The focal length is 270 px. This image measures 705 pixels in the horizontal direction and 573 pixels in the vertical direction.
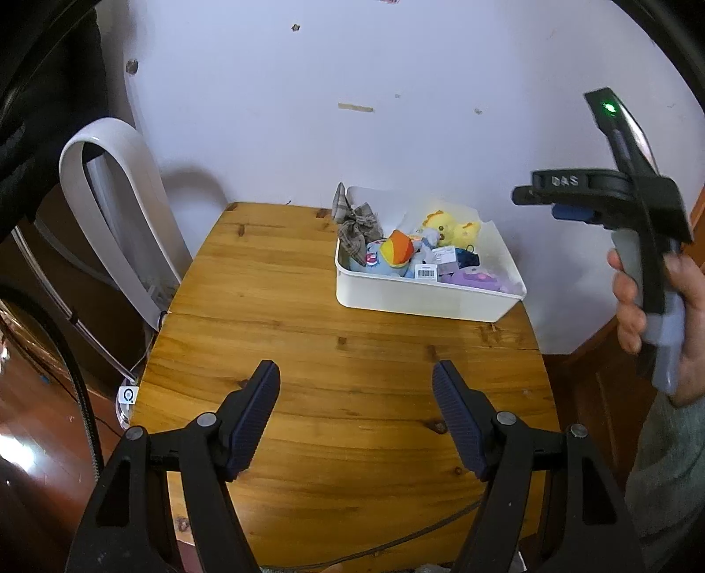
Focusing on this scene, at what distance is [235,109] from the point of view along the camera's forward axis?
34.4 cm

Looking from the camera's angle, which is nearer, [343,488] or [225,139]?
[343,488]

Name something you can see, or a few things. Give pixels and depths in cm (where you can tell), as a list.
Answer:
- wooden table (309,344): 36.0 cm
- white curved fan (119,221)
- white bin (423,300): 40.6 cm
- cable (397,542)

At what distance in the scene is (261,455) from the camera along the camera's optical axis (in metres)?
0.249

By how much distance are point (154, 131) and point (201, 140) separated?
9.7 cm

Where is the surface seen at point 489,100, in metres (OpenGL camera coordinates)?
(0.272, 0.387, -0.381)

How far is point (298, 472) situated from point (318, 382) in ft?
0.385

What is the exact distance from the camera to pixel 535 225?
1.868ft

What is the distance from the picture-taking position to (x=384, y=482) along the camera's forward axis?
0.860 ft

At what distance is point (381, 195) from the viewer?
517mm

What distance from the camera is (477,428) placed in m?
0.073

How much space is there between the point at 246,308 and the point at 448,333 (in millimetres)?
323

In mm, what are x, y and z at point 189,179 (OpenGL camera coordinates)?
(-312, 222, -415)

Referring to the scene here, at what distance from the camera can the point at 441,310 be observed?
42.7 centimetres

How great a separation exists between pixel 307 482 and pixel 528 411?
368 mm

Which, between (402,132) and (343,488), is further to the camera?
(402,132)

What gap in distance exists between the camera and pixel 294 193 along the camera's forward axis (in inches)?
19.87

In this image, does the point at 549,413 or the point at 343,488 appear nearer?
the point at 343,488
